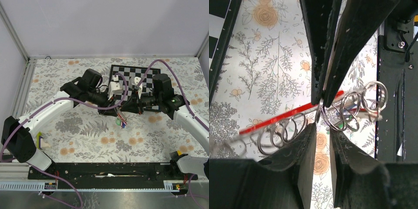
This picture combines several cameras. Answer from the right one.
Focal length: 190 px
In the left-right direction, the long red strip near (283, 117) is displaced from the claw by 7.1 cm left.
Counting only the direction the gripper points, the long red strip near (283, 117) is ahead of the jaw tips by 11.7 cm.
